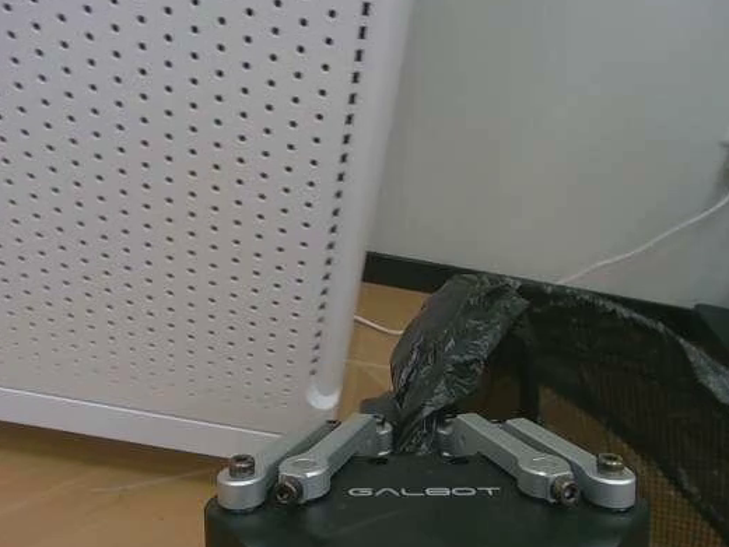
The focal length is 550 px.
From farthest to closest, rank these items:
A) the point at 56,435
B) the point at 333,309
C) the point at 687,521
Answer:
the point at 56,435 → the point at 333,309 → the point at 687,521

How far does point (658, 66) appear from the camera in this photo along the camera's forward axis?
2.605ft

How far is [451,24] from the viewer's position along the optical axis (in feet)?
2.605

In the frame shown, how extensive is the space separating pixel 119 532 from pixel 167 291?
0.243m

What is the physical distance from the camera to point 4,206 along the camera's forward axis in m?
0.422

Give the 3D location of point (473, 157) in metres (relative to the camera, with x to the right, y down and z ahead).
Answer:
(0.175, -0.186, 0.882)

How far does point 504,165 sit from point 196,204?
601 mm

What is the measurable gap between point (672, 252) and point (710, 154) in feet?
0.563

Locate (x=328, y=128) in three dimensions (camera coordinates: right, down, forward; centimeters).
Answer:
(-2.4, -9.8, 37.5)

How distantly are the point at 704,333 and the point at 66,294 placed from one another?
2.984 feet

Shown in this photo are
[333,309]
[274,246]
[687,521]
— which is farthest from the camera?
[333,309]

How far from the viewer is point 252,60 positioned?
35.9 centimetres

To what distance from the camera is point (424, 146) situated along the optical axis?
0.880 m

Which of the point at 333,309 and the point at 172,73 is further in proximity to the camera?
the point at 333,309

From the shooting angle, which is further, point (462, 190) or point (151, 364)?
point (462, 190)

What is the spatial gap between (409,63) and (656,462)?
68.3cm

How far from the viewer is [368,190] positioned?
42.3 centimetres

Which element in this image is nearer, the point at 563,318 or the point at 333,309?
the point at 563,318

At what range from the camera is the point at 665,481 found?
27.4cm

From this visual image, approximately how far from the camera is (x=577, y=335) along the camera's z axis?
28.7cm

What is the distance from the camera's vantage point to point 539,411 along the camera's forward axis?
0.295 metres

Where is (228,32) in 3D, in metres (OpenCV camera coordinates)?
(-0.086, -0.153, 0.352)
